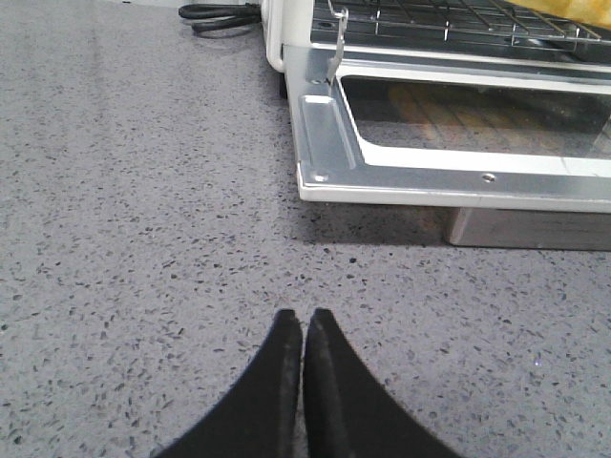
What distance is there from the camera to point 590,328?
0.19m

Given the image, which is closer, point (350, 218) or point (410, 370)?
point (410, 370)

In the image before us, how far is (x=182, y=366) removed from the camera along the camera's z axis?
0.16 meters

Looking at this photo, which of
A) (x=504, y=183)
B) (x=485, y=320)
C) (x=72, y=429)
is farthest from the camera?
(x=504, y=183)

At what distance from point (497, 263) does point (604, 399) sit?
68mm

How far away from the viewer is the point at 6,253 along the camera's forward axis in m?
0.19

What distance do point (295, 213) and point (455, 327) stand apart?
9.1cm

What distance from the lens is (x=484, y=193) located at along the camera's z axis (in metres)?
0.20

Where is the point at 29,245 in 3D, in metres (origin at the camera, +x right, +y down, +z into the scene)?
(-0.114, 0.015, 0.196)

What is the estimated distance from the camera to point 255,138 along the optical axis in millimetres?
292

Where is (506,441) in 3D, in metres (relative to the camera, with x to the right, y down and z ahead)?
(0.061, 0.070, 0.145)

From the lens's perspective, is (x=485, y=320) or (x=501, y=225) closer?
(x=485, y=320)

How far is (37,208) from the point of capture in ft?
0.71

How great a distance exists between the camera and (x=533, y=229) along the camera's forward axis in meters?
0.21

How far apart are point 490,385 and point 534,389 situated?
1.5 centimetres

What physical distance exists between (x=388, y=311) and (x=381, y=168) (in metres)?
0.06

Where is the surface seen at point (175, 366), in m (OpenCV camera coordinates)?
(-0.043, 0.051, 0.155)

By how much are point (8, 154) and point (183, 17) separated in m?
0.28

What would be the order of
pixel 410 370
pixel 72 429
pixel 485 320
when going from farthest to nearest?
pixel 485 320 > pixel 410 370 > pixel 72 429

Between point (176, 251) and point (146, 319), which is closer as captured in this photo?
point (146, 319)

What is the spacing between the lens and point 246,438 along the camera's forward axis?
6.4cm

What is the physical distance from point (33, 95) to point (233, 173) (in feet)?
0.53

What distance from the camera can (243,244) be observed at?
0.682ft
